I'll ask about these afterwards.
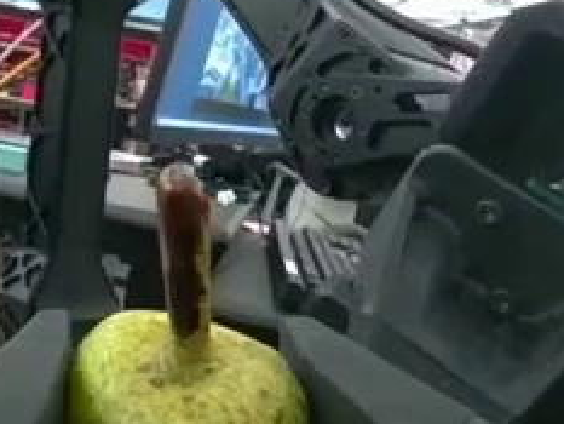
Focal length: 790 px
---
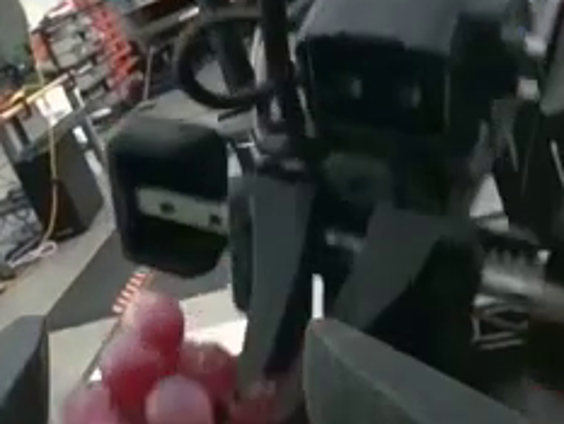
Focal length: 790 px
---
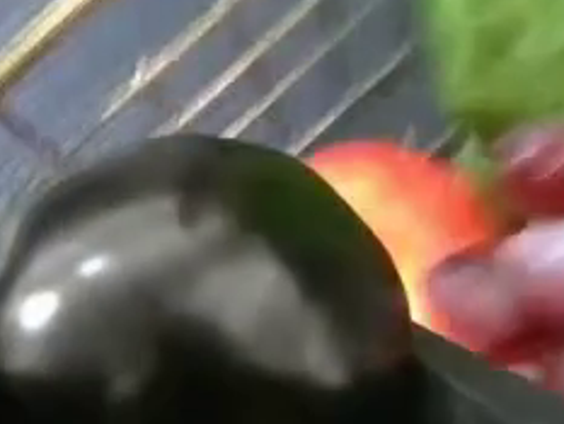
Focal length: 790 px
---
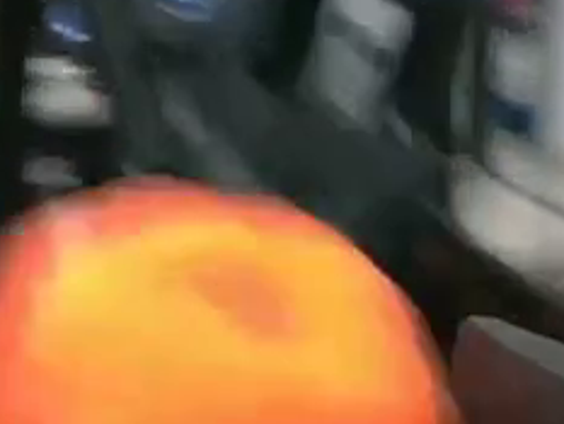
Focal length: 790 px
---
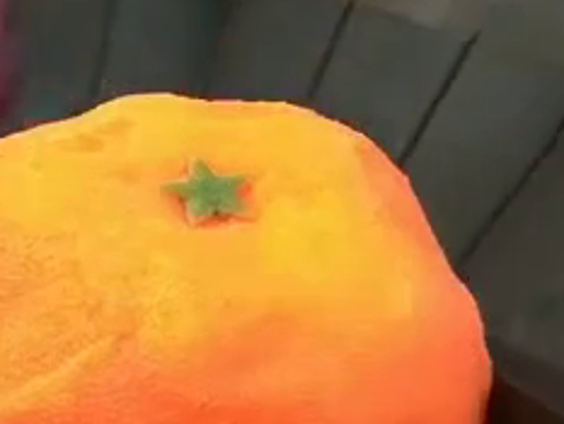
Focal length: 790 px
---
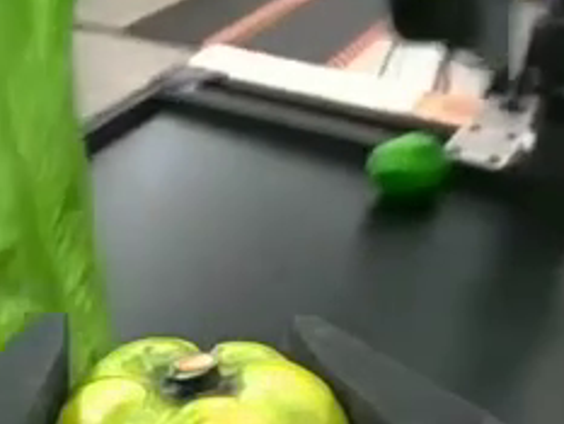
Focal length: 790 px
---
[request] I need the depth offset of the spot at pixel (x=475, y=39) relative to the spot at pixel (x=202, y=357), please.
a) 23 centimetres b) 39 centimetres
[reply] a
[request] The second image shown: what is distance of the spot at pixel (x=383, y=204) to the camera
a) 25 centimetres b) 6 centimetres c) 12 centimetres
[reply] a
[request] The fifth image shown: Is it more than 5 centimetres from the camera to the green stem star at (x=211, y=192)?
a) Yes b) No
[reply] a
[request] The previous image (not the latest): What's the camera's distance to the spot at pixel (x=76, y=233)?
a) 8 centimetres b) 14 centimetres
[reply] a
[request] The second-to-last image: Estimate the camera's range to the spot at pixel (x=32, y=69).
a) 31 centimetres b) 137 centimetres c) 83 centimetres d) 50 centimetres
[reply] a
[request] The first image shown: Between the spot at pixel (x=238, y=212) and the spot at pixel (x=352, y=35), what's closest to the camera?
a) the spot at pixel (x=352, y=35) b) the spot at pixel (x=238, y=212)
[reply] a
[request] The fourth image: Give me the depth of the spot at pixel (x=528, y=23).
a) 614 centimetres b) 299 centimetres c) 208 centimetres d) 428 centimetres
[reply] d
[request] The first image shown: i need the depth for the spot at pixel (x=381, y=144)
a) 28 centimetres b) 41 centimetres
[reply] a
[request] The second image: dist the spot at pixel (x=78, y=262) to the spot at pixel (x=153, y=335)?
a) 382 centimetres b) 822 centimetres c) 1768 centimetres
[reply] a
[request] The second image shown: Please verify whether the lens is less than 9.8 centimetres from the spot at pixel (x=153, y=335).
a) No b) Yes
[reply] a
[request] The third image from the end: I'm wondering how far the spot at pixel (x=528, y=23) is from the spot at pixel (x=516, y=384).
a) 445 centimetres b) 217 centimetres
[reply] a
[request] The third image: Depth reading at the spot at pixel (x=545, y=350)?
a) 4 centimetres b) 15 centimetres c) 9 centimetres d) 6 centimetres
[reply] b
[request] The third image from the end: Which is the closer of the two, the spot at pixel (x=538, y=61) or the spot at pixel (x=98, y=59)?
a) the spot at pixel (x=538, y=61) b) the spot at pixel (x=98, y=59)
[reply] b
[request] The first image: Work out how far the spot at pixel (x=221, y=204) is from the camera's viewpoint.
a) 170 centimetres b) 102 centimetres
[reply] b
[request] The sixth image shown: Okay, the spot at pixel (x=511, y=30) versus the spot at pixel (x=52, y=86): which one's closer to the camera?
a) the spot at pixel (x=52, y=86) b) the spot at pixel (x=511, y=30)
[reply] a
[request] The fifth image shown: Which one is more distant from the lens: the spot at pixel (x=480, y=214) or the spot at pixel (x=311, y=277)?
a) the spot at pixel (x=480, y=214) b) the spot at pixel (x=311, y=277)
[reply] a
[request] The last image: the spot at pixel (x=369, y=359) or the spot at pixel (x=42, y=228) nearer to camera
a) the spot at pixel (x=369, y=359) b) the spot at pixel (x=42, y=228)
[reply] a
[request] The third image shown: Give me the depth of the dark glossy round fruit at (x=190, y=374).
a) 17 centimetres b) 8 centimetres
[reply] b
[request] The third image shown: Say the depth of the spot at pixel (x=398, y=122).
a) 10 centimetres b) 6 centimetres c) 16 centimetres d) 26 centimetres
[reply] d
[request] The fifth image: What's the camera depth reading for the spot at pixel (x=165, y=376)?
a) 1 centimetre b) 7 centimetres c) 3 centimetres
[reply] b
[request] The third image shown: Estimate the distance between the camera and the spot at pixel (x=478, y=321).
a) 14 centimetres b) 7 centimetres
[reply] a
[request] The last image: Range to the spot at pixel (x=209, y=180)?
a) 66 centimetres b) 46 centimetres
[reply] a
